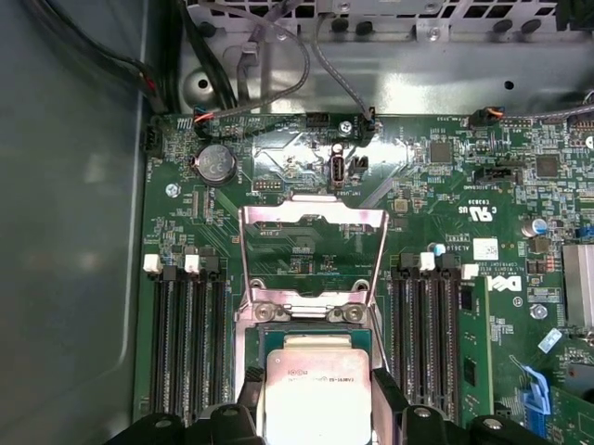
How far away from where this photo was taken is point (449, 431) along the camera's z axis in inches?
4.02

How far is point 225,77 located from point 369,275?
0.15 m

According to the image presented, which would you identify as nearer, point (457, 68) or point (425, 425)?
point (425, 425)

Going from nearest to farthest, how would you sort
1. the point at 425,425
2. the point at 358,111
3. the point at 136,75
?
the point at 425,425, the point at 136,75, the point at 358,111

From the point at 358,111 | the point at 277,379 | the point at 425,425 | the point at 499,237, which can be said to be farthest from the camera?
the point at 358,111

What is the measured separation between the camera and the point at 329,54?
8.80 inches

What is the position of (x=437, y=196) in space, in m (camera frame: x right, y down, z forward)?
(0.076, -0.017, 0.198)

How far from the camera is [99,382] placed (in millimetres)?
164

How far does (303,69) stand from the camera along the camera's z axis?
0.22 m

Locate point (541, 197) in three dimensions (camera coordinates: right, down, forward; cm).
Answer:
(13.2, -1.6, 19.7)

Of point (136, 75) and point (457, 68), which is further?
point (457, 68)

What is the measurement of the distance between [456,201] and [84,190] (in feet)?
0.59

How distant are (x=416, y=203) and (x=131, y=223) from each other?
0.15 meters

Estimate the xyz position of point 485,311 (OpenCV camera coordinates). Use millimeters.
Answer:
(83, 37, 160)

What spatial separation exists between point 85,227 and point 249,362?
10.1cm

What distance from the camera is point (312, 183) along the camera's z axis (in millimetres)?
201

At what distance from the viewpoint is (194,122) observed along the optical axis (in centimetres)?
18.8

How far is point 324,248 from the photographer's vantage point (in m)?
0.20

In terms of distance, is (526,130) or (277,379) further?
(526,130)

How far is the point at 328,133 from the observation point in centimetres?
20.4

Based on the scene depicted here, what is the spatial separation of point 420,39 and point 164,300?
21.3cm

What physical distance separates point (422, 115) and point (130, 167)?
161 millimetres

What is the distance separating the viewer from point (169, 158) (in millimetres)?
204
